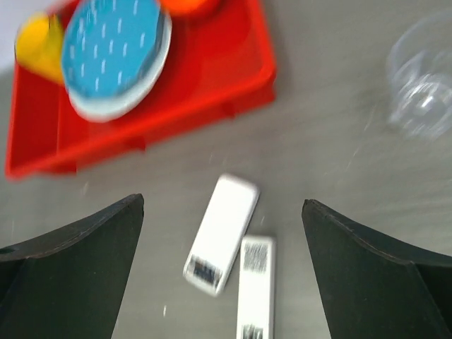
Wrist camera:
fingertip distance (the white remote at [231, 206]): 18.0 centimeters
